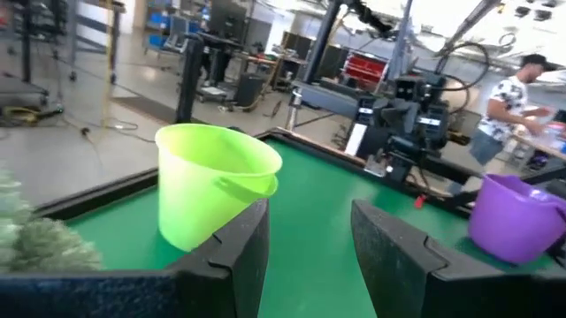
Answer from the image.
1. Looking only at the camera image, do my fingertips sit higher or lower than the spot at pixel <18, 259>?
Higher.
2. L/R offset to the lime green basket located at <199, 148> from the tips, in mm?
Left 130 millimetres.
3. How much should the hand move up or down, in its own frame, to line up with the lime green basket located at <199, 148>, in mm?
Down 62 millimetres.
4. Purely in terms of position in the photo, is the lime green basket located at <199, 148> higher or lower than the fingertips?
Higher.
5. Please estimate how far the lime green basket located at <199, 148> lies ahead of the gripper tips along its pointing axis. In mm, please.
280 millimetres.
